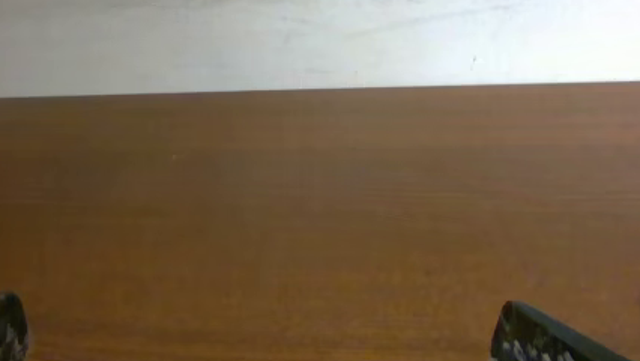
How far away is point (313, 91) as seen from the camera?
61.1 cm

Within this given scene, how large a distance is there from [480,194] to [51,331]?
337mm

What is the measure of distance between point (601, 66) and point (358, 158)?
0.33 meters

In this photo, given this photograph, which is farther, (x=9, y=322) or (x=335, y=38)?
(x=335, y=38)

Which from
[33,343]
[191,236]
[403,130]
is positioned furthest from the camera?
[403,130]

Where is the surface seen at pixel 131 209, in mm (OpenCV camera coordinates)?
(-167, 26, 418)

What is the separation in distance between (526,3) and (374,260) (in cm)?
37.2

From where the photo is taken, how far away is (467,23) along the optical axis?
569mm

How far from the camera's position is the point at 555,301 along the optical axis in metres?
0.32

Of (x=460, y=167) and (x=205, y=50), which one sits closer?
(x=460, y=167)

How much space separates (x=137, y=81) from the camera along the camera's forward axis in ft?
2.08

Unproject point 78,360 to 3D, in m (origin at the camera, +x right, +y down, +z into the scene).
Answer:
(-0.148, 0.111, 0.292)

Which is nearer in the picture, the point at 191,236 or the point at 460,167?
the point at 191,236

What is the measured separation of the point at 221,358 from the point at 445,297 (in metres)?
0.15

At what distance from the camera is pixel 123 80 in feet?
2.07

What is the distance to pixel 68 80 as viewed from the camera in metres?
0.64

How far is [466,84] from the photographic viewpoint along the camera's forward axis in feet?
2.00

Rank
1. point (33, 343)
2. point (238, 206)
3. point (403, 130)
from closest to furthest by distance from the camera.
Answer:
point (33, 343) < point (238, 206) < point (403, 130)

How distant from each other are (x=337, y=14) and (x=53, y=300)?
0.42 meters

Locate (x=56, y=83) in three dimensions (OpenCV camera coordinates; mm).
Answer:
(-369, -135, 640)

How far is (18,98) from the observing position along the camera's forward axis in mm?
647

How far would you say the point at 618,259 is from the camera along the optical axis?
0.35 meters

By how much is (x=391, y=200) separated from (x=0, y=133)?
0.48 m
